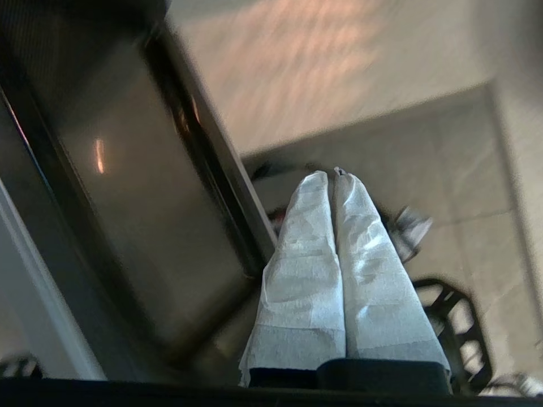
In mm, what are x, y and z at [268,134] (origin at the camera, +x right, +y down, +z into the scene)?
(-3, -77, 407)

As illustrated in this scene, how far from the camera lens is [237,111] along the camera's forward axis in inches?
15.99

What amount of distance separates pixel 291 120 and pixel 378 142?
0.318 feet

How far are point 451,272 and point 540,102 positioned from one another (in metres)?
0.19

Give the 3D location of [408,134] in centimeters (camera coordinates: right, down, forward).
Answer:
(14.5, -7.3, 37.7)

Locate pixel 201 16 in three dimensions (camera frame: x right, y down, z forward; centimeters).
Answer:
(-7.4, -19.9, 39.1)

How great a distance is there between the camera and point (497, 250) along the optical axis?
36.8 centimetres

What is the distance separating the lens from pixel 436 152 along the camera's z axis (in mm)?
371

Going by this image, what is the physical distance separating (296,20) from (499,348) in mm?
415

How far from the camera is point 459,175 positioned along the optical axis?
1.208 feet

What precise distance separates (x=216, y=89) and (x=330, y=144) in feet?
0.46

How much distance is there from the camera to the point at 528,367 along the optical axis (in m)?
0.38

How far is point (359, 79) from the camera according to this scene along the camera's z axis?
1.240 ft

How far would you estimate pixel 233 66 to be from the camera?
1.301ft

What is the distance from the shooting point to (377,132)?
0.38 m

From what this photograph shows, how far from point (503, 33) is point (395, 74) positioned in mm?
106

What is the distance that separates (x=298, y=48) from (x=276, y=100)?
2.29 inches

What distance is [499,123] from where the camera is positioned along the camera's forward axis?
34.9cm
